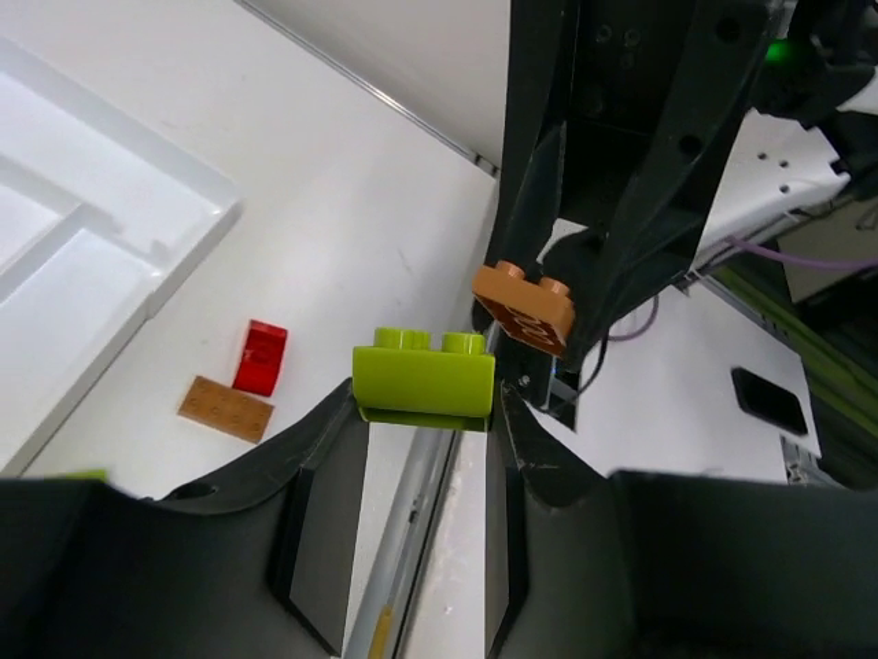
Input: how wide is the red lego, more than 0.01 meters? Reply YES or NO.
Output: YES
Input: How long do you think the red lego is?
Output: 0.057 meters
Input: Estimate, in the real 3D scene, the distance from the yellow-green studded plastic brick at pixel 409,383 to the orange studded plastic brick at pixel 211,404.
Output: 0.331 meters
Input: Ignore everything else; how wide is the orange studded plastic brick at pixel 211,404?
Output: 0.031 meters
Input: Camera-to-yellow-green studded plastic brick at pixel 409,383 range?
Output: 0.121 meters
